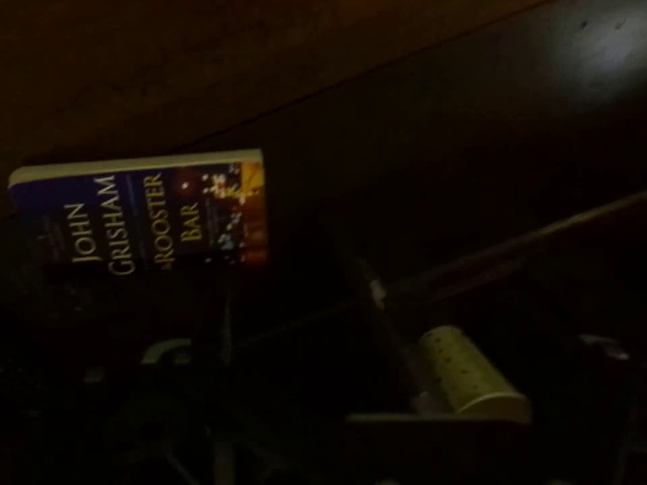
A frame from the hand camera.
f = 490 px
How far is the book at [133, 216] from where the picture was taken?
Around 40 centimeters.

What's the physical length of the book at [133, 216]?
That's around 19 centimeters.

